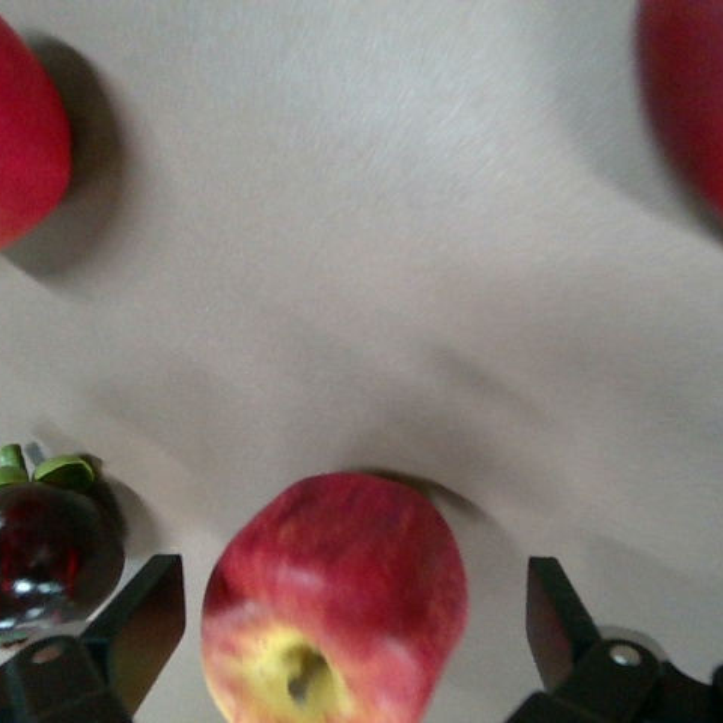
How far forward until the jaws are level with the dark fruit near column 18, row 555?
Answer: Approximately 2.2 cm
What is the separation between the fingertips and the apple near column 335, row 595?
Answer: Approximately 3.4 cm
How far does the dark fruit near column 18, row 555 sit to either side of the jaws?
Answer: Left by 11.0 cm
